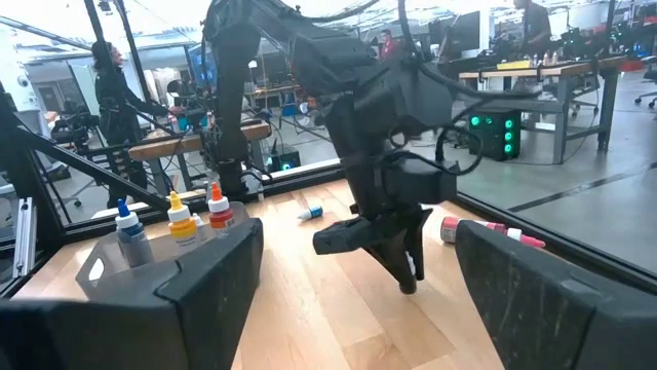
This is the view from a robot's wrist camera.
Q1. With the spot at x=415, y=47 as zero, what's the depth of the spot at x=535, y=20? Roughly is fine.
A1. 2.3 m

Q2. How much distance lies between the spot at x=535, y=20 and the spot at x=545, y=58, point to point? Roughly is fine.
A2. 0.3 m

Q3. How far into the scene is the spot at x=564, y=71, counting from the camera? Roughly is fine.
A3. 2.1 m

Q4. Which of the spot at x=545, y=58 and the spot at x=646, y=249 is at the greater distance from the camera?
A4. the spot at x=545, y=58

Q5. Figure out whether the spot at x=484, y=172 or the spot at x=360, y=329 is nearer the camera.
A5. the spot at x=360, y=329

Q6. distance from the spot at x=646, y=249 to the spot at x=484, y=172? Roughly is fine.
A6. 1.4 m

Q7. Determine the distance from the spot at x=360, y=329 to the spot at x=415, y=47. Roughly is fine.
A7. 0.3 m

